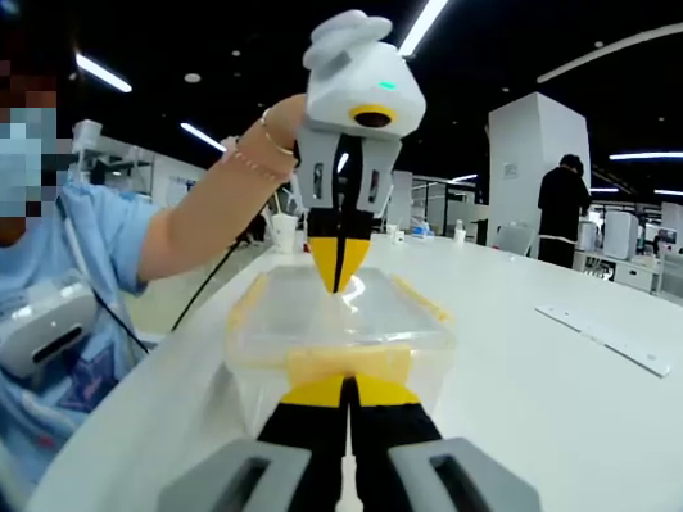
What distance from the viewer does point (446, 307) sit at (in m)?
0.416

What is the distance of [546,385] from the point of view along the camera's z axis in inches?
6.99

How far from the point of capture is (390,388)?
0.316ft

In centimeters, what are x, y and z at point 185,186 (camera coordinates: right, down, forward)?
(-297.9, -132.8, 443.5)

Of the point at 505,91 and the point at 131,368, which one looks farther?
the point at 505,91

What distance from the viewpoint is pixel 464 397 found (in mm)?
185

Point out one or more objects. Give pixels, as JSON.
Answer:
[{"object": "flat white strip", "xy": [602, 338]}]

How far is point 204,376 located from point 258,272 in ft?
1.403

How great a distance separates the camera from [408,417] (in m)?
0.076

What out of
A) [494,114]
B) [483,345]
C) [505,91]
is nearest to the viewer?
[483,345]

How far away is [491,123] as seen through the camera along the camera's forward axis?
3.108 meters

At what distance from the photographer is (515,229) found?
1637 millimetres

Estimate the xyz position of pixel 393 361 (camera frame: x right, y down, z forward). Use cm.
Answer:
(2.6, 5.3, 12.8)

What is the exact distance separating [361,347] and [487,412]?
0.433 ft

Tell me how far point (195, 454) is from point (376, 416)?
126 millimetres

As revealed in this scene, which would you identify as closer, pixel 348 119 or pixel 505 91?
pixel 348 119

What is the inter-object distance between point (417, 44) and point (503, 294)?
239.5 centimetres

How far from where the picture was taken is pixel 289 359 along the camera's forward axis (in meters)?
0.123
